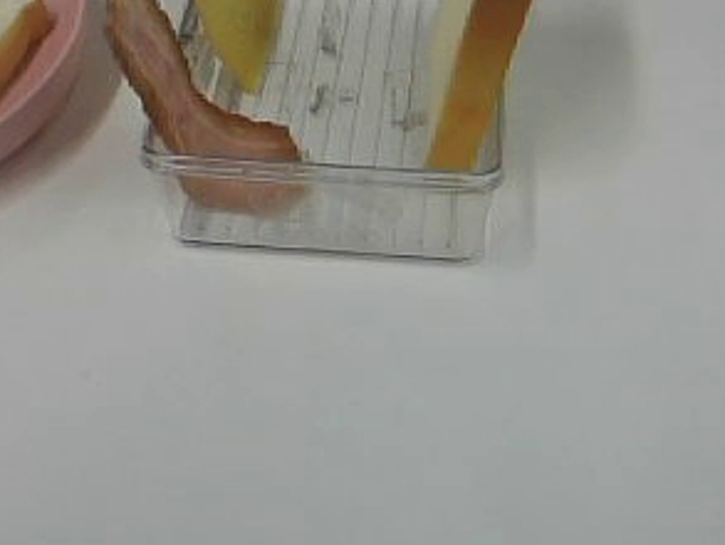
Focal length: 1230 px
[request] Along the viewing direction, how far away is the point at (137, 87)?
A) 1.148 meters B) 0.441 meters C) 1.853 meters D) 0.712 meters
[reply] B)
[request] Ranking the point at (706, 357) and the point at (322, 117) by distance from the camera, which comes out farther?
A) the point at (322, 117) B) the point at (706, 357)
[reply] A)
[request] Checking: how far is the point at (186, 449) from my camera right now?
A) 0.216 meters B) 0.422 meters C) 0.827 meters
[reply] B)
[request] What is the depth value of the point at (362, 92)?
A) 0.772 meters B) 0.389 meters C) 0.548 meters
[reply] C)
